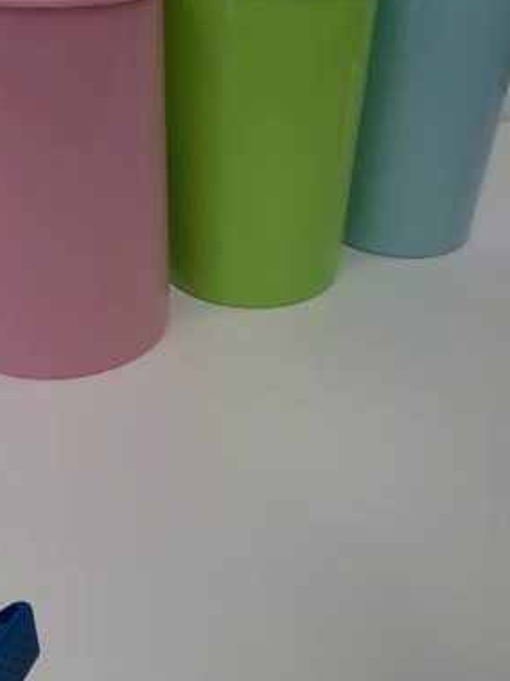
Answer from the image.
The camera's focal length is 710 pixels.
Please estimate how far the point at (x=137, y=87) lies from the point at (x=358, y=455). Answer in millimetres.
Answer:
235
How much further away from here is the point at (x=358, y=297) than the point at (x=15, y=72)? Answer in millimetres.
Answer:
226
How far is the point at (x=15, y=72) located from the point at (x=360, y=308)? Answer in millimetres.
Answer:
301
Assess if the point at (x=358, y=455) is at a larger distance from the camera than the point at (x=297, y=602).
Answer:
Yes
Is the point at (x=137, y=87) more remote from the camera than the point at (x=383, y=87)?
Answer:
No
